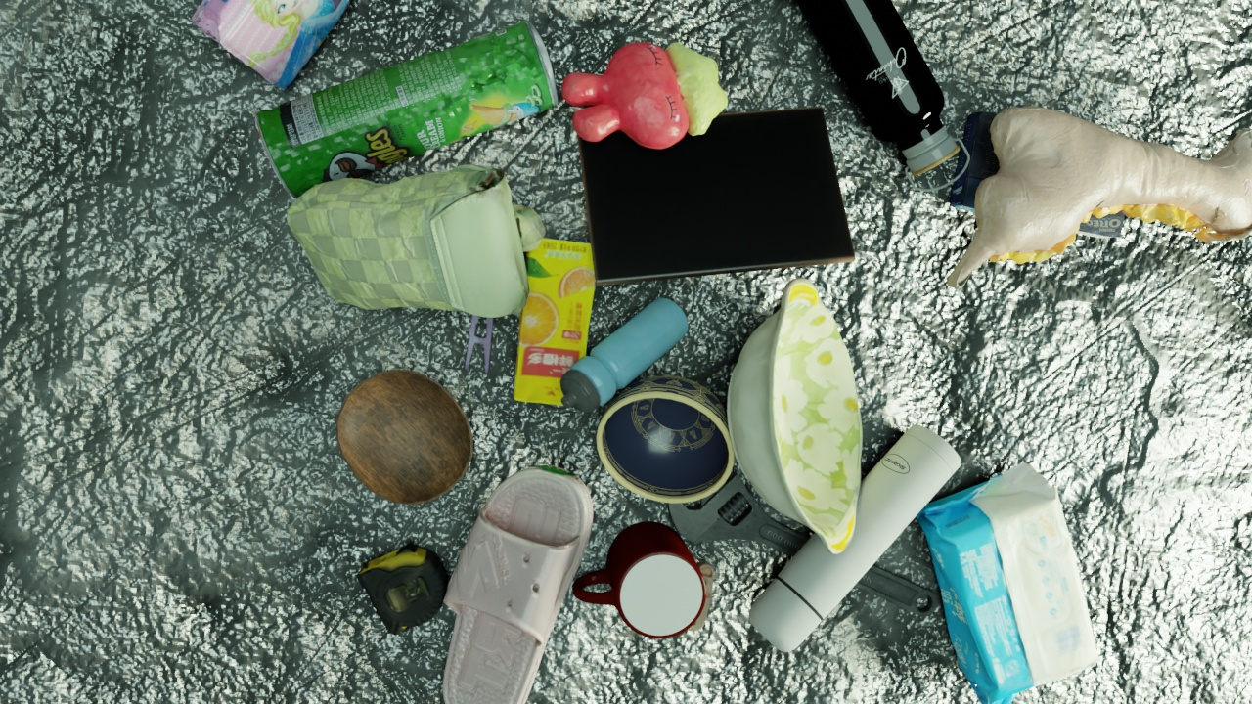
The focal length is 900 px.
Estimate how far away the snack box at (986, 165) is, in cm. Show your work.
Opposite edges: (952, 180), (1124, 215)
Real span across the line of sight ≈ 15.2 cm
Span in pixels = √((1124 − 952)² + (215 − 180)²) = 176 px
Depth = focal length × real span ÷ span in pixels = 900 × 15.2 ÷ 176 = 77.7 cm
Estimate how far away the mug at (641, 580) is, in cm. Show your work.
Opposite edges: (613, 540), (701, 622)
Real span across the line of sight ≈ 10.1 cm
Span in pixels = √((701 − 613)² + (622 − 540)²) = 120 px
Depth = focal length × real span ÷ span in pixels = 900 × 10.1 ÷ 120 = 75.8 cm
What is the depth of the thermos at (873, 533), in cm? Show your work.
Opposite edges: (943, 439), (763, 638)
Real span across the line of sight ≈ 22.8 cm
Span in pixels = √((943 − 763)² + (638 − 439)²) = 268 px
Depth = focal length × real span ÷ span in pixels = 900 × 22.8 ÷ 268 = 76.6 cm
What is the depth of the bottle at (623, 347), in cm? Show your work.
Opposite edges: (564, 404), (680, 307)
Real span across the line of sight ≈ 12.3 cm
Span in pixels = √((680 − 564)² + (404 − 307)²) = 151 px
Depth = focal length × real span ÷ span in pixels = 900 × 12.3 ÷ 151 = 73.3 cm
